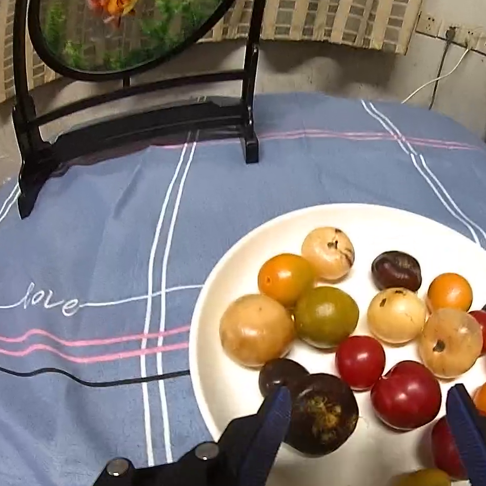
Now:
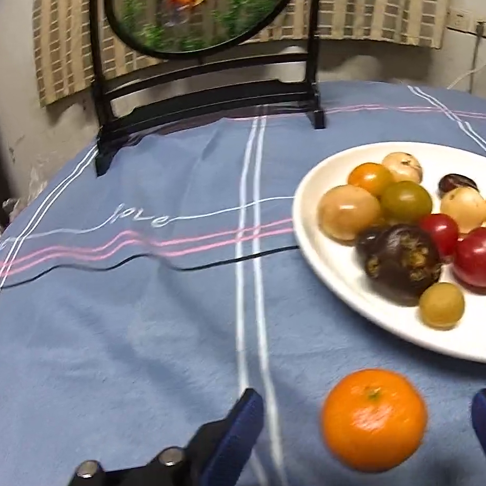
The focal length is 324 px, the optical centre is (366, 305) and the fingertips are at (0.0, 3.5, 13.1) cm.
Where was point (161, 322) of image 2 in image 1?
[76, 469]
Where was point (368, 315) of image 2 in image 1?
out of view
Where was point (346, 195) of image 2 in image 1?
[250, 317]
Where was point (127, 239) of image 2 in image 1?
[36, 341]
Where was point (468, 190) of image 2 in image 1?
[403, 294]
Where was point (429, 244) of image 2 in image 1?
[343, 394]
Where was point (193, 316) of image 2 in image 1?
[105, 454]
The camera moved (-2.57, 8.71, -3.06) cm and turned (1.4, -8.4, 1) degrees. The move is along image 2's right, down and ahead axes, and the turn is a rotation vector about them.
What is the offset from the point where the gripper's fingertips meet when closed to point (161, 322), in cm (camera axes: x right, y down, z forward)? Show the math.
Match in image 1: (76, 469)
Lens distortion: too large to triangulate
Estimated depth ≈ 16.0 cm
Right of the camera ≈ -11.8 cm
Down from the camera ≈ 1.0 cm
Offset = (right, down, depth) - fingertips = (-11.8, 1.0, 16.0) - (0.0, 3.5, 13.1) = (-11.8, -2.5, 2.9) cm
Between the fingers? no
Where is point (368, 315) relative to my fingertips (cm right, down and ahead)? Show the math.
Match in image 1: out of view, so can't triangulate
Estimated depth ≈ 15.7 cm
Right of the camera = (x - centre x) * depth / focal length = (368 - 366) * 15.7 / 324 = 0.1 cm
Down from the camera = (y - centre y) * depth / focal length = (315 - 305) * 15.7 / 324 = 0.5 cm
Offset = (right, down, depth) - fingertips = (0.1, 0.5, 15.7) - (0.0, 3.5, 13.1) = (0.1, -3.0, 2.6) cm
Between the fingers? no
